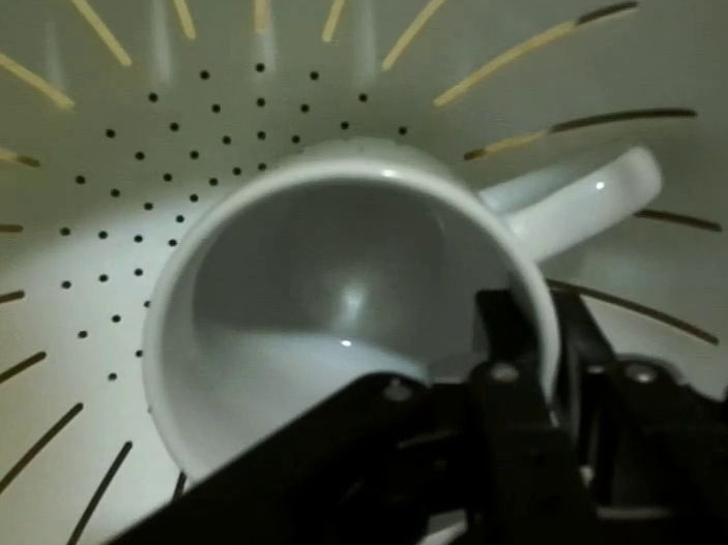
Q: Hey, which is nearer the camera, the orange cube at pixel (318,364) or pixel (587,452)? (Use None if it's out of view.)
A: None
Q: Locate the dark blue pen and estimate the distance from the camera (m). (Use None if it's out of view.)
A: None
Q: Find the cup. Give the pixel, then the depth in m. (Use None if it's out of view.)
A: (340,251), 0.223 meters
Q: Give the depth of pixel (73,511) relative to the camera. [m] Digits only.
A: 0.227
Q: Where along the depth axis is pixel (520,294), counting from the camera, in m? Digits only.
A: 0.154
